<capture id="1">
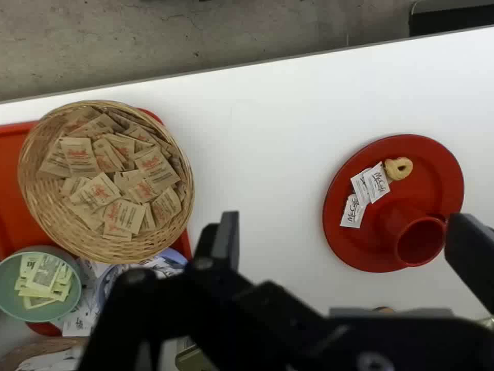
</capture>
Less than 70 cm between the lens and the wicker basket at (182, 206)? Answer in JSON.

{"result": true}

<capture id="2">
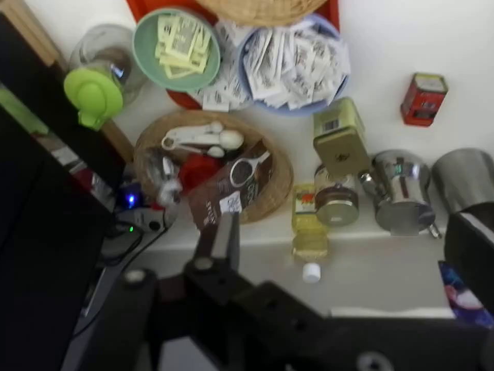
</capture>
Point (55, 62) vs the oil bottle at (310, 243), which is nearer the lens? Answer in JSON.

{"result": "point (55, 62)"}

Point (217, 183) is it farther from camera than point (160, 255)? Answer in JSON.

{"result": false}

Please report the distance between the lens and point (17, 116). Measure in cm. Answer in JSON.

{"result_cm": 47.0}

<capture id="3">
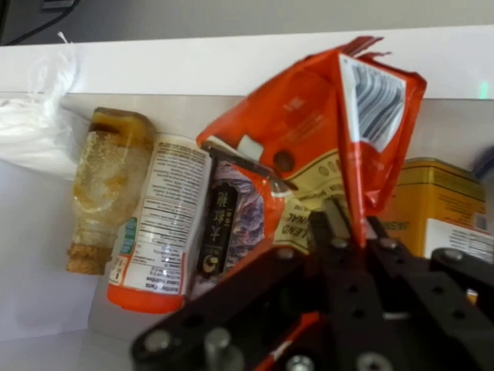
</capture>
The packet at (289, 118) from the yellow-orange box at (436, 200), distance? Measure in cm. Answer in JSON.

{"result_cm": 15.2}

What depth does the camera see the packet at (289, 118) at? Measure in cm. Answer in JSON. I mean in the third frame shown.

{"result_cm": 15.1}

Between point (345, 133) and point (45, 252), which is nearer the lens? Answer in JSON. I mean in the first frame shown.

{"result": "point (45, 252)"}

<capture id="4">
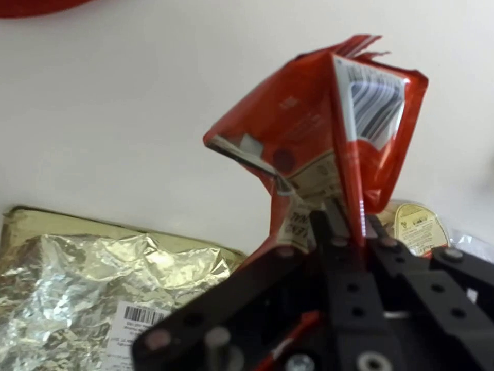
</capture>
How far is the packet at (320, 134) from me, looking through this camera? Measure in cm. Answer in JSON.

{"result_cm": 14.5}

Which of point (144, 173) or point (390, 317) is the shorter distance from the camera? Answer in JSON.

{"result": "point (390, 317)"}

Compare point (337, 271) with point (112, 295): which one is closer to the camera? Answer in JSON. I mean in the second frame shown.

{"result": "point (112, 295)"}

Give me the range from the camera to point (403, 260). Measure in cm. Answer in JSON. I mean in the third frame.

{"result_cm": 11.7}

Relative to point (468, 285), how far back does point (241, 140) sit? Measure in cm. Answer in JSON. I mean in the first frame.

{"result_cm": 44.6}

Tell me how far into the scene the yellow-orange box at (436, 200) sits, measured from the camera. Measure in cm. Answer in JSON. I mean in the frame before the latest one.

{"result_cm": 24.8}

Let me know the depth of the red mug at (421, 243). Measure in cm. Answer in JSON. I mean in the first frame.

{"result_cm": 63.2}

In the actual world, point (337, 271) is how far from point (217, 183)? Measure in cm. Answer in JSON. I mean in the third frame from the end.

{"result_cm": 31.6}

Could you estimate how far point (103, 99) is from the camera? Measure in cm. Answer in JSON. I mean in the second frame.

{"result_cm": 49.1}

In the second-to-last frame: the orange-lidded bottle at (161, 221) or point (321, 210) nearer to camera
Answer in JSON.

{"result": "point (321, 210)"}

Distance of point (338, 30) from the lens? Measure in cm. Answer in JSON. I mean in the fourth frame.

{"result_cm": 28.5}

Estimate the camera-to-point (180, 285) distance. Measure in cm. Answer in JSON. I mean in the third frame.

{"result_cm": 30.5}

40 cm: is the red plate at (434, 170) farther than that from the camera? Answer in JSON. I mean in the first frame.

{"result": true}

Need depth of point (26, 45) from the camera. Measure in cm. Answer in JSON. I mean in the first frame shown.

{"result_cm": 119.5}

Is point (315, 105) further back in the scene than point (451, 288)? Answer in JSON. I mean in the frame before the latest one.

{"result": true}

